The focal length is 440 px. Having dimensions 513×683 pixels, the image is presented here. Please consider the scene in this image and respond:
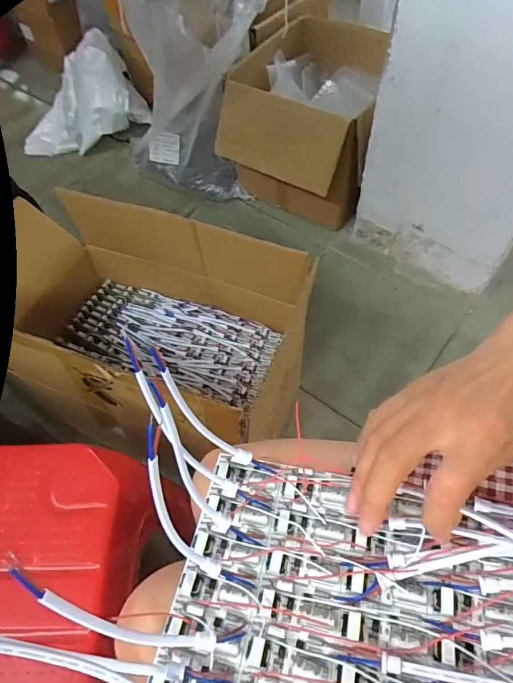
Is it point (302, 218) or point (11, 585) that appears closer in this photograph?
point (11, 585)

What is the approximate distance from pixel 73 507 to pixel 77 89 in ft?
4.92

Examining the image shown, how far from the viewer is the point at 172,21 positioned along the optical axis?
1.02 m

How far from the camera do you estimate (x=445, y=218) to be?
3.332 ft

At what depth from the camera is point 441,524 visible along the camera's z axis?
25.2cm

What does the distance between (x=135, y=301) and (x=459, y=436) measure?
77.1cm

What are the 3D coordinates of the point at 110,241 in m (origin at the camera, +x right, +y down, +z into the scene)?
(-0.273, -0.186, 0.827)

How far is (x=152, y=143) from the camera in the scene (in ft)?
4.38

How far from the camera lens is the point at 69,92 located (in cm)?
147.6

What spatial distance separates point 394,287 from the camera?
1168 millimetres

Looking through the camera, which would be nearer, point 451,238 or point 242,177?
point 451,238

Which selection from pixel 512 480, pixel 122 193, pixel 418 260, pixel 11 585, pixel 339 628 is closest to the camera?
pixel 339 628

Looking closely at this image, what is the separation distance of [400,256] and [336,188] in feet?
0.82

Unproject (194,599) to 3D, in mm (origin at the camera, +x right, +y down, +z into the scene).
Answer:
(-40, 168, 288)

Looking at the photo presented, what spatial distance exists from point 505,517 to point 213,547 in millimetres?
196

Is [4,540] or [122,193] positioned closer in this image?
[4,540]

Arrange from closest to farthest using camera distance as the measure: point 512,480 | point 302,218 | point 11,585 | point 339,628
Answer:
point 339,628 < point 512,480 < point 11,585 < point 302,218

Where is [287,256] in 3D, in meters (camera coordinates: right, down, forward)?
(0.047, -0.130, 0.673)

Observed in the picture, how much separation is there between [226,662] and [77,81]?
169.3 centimetres

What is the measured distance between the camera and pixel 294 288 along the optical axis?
73.6cm

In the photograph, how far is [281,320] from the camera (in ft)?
2.73

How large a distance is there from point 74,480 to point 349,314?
0.83m

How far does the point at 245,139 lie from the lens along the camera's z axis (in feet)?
3.57
